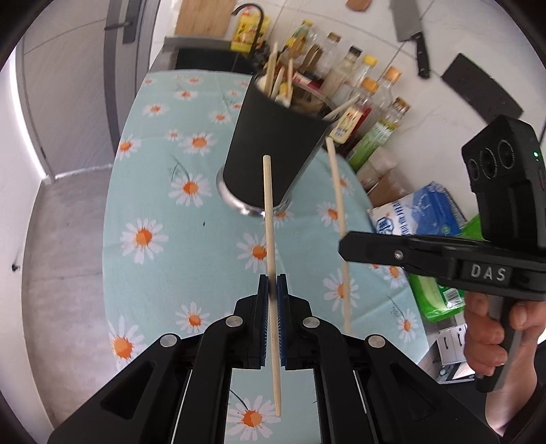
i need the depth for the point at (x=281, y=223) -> Close to 308 mm.
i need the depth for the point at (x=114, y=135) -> Close to 965 mm.
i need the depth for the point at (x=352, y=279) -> Close to 301 mm.
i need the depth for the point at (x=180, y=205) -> Close to 264 mm.
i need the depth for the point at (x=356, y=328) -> Close to 261 mm.
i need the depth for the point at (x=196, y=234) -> Close to 252 mm.
